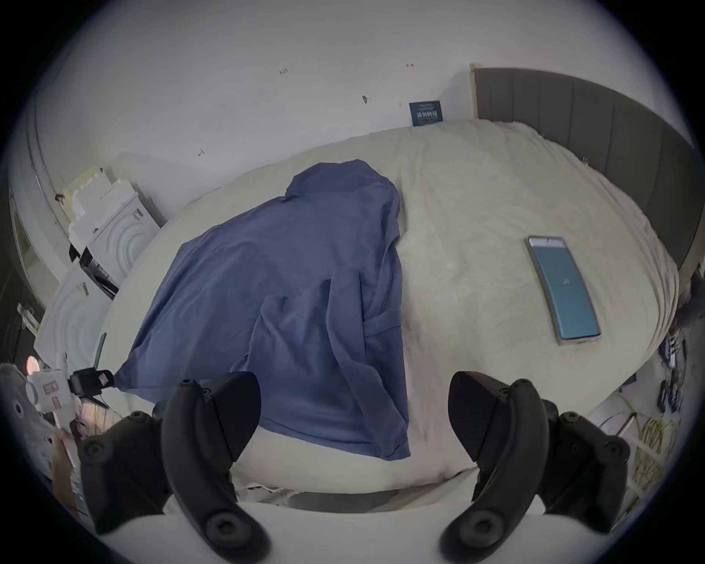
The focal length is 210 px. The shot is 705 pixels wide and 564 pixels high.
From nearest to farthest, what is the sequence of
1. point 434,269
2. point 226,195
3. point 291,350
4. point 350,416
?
1. point 350,416
2. point 291,350
3. point 434,269
4. point 226,195

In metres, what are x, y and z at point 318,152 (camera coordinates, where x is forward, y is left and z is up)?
(0.768, 0.143, 0.547)

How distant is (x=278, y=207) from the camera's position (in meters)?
0.446

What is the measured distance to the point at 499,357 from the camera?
162 mm

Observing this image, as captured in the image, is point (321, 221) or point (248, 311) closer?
point (248, 311)

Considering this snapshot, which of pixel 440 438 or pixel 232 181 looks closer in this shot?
pixel 440 438

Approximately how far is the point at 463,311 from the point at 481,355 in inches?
2.04

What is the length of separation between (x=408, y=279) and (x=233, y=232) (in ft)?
1.399

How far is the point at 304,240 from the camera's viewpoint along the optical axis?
343 millimetres

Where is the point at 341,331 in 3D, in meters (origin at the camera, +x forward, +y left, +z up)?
(0.206, 0.011, -0.049)

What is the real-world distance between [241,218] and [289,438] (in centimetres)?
50.4

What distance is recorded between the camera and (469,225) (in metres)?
0.274

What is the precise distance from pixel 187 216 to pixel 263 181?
1.672 ft

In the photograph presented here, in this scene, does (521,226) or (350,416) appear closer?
(350,416)

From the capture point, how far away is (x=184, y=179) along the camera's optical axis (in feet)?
3.149

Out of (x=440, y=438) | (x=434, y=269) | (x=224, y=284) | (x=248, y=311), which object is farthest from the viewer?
(x=224, y=284)

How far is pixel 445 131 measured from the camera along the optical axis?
591 millimetres

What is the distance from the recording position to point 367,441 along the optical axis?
0.488 ft

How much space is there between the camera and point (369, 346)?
19.8cm

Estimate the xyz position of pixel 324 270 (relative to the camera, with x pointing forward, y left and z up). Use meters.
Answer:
(0.286, 0.039, 0.016)

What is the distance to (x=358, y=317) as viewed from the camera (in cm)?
21.5

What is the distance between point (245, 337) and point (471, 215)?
14.87 inches

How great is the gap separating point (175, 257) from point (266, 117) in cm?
84.6
